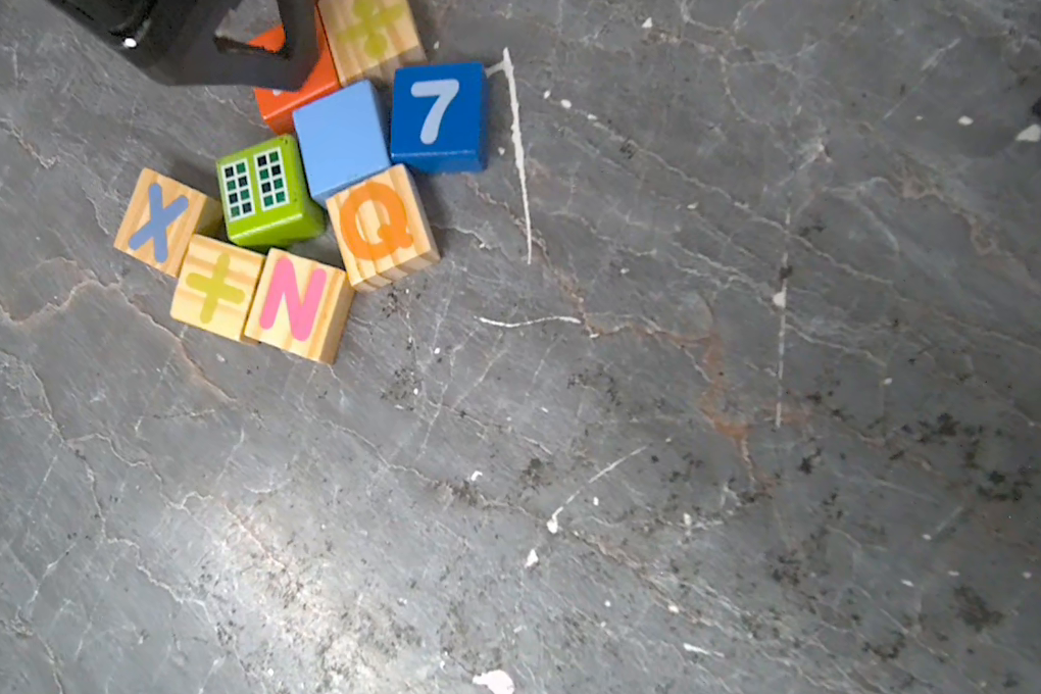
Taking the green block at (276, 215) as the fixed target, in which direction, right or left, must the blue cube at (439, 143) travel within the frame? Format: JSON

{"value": "left"}

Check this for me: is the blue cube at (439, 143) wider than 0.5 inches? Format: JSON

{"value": true}

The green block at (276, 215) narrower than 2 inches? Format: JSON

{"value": true}

